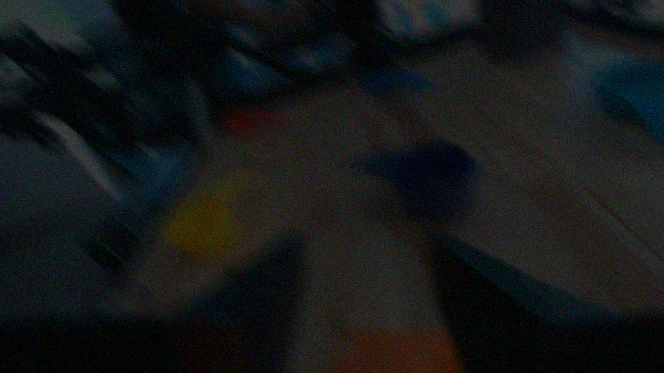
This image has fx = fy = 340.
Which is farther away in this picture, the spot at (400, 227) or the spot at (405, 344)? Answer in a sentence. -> When the spot at (400, 227) and the spot at (405, 344) are compared by camera distance, the farther is the spot at (400, 227).
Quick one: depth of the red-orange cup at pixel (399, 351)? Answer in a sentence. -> Along the camera's viewing axis, the red-orange cup at pixel (399, 351) is 17.6 cm out.
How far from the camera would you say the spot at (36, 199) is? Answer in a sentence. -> In this image, the depth of the spot at (36, 199) is roughly 285.5 cm.
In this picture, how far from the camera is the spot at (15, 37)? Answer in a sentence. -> The z-distance from the camera to the spot at (15, 37) is 66.0 cm.
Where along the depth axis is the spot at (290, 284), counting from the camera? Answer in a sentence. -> The image puts the spot at (290, 284) at a depth of 8.2 cm.
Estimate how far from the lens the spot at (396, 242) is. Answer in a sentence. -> From where the picture was taken, the spot at (396, 242) is about 31.2 cm away.
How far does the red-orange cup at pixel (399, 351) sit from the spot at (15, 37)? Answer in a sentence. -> The red-orange cup at pixel (399, 351) lies at a distance from the spot at (15, 37) of about 91.3 cm.
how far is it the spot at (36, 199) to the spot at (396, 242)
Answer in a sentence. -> Between the spot at (36, 199) and the spot at (396, 242), the distance is 367.4 cm.
